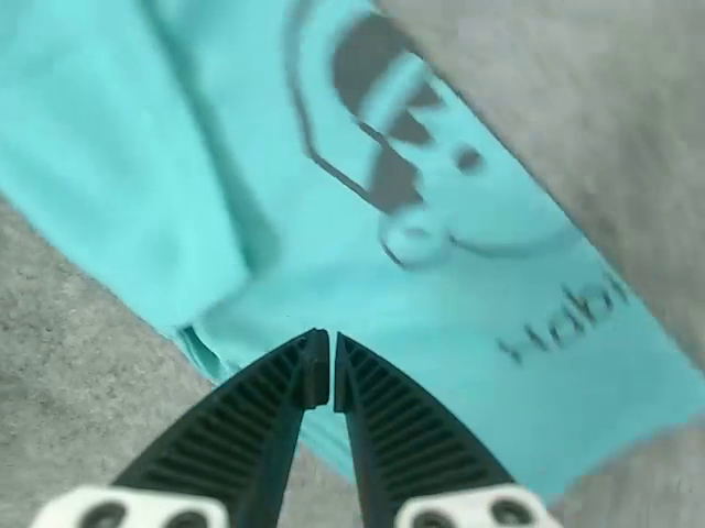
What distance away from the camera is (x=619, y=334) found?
214 millimetres

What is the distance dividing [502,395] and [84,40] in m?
0.211

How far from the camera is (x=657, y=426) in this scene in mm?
229

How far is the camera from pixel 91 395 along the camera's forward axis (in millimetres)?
207

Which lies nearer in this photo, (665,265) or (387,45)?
(387,45)

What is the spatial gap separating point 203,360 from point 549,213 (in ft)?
0.498

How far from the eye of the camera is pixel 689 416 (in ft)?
0.750

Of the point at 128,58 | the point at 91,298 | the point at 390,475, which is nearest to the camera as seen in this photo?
the point at 390,475

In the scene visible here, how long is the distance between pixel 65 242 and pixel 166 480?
14.2 cm

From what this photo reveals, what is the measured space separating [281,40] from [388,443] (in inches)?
5.53

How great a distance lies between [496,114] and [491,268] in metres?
0.060

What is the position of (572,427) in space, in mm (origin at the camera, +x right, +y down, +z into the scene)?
(95, 74, 226)

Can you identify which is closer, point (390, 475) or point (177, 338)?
point (390, 475)

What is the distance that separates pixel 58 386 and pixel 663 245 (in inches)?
10.03

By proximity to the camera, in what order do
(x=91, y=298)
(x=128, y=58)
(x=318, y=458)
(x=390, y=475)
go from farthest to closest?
(x=318, y=458), (x=91, y=298), (x=128, y=58), (x=390, y=475)

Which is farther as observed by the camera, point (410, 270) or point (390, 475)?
point (410, 270)

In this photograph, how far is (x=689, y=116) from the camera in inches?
7.44

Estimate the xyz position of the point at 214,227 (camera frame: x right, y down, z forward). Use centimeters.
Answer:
(-5.7, -1.4, 18.9)

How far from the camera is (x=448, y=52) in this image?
6.95 inches

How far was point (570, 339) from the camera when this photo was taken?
213 mm

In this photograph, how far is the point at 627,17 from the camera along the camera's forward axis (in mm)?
177

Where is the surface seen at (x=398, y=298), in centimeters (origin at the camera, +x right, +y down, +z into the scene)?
(1.4, 1.4, 20.3)

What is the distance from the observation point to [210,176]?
0.603 feet
